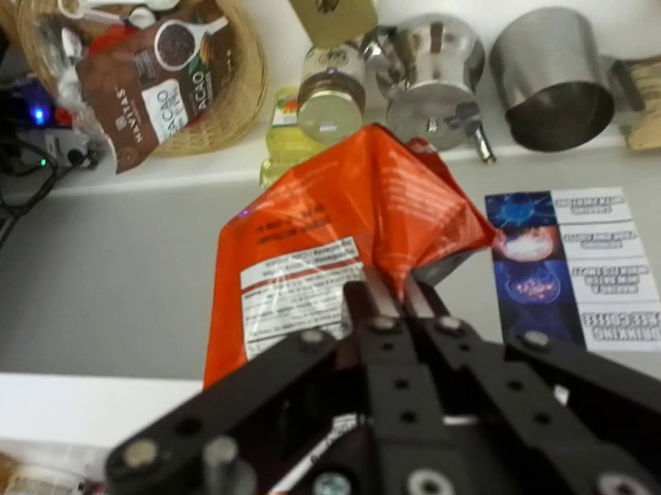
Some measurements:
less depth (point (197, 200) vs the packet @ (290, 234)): The packet @ (290, 234)
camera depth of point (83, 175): 73.5 cm
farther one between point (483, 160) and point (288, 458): Point (483, 160)
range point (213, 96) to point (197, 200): 14.1 cm
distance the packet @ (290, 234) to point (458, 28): 47.8 cm
